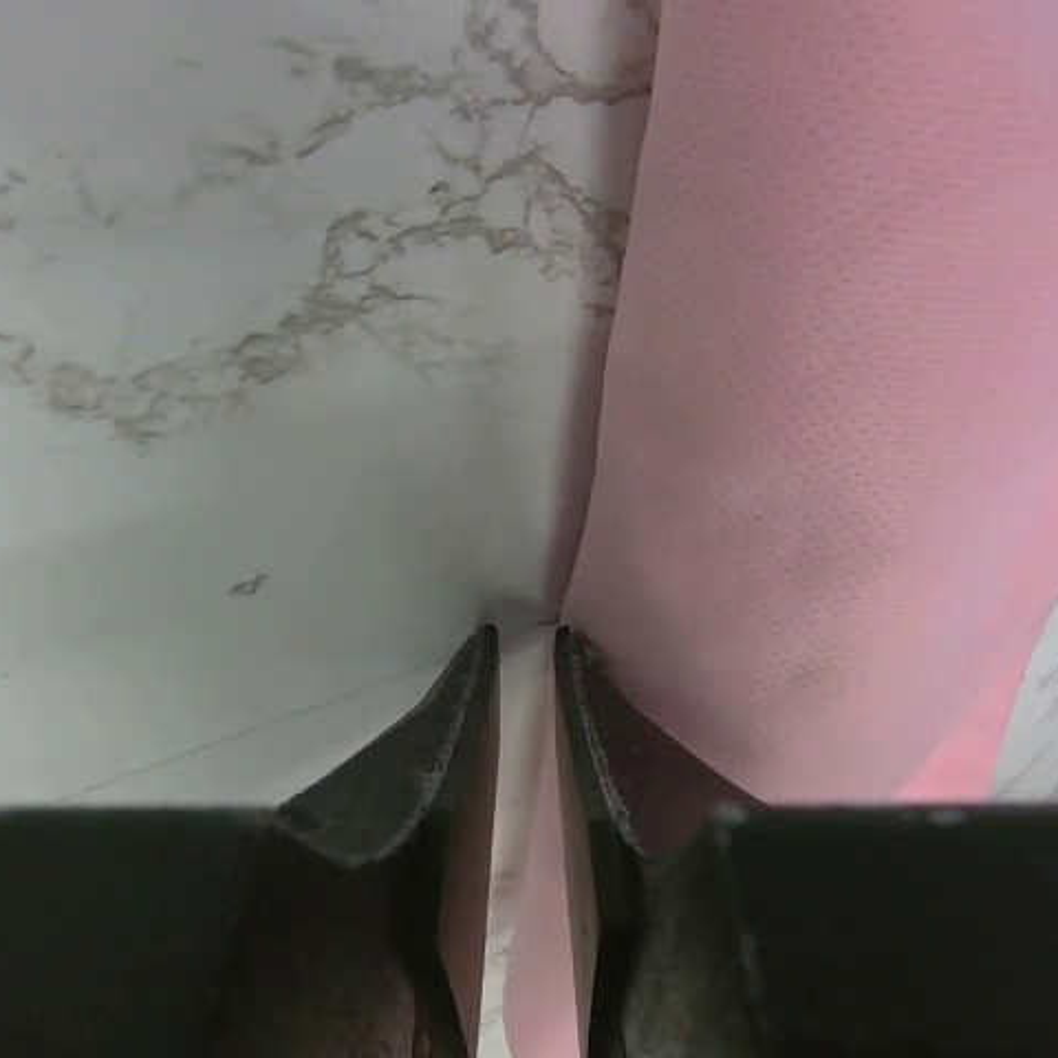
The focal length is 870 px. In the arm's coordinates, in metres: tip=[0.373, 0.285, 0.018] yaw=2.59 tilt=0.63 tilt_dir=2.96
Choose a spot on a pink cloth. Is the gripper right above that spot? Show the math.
Pink cloth: pixel (931, 307)
Spot straight below the gripper: (505, 632)
Offset right in the picture: about 0.029 m
Offset up in the picture: about 0.069 m
Picture right, in the arm's axes = (cos(yaw), sin(yaw)) = (cos(2.59), sin(2.59)) = (-0.852, 0.524)
Picture up, in the arm's axes = (-sin(yaw), cos(yaw)) = (-0.524, -0.852)
Move = offset right * picture right + offset up * picture up = 0.029 * (-0.852, 0.524) + 0.069 * (-0.524, -0.852) = (-0.061, -0.044) m
Target = tip + move = (0.373, 0.285) + (-0.061, -0.044) = (0.312, 0.241) m
Length of the move = sqrt((-0.061)^2 + (-0.044)^2) = 0.075 m
Lined up (within 0.02 m)? 0.075 >= 0.02, so no
